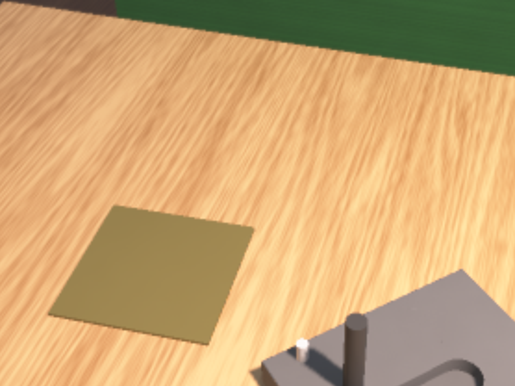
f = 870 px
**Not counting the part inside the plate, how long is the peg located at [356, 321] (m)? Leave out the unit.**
0.048

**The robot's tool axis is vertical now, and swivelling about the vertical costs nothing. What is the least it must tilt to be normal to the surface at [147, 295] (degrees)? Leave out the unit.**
0

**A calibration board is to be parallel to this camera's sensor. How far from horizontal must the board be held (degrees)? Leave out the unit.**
49

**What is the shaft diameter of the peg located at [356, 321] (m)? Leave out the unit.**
0.010

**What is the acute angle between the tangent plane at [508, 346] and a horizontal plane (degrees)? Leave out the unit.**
0

